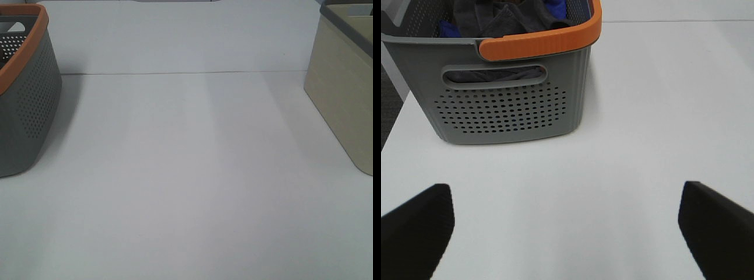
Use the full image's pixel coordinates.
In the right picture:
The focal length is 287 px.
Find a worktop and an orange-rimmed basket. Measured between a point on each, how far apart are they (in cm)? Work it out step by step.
Worktop: pixel (642, 117), depth ≈ 49.4 cm
Orange-rimmed basket: pixel (538, 48), depth ≈ 31.1 cm
Difference across the image ≈ 17.5 cm
Depth difference = 49.4 − 31.1 = 18.3 cm
Straight-line distance = √(difference across the image² + depth difference²) = √(17.5² + 18.3²) = 25.3 cm
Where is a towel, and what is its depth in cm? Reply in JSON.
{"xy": [500, 21], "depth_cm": 46.0}
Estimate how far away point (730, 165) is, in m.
0.430
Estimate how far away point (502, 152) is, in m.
0.441
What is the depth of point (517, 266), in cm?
33.5
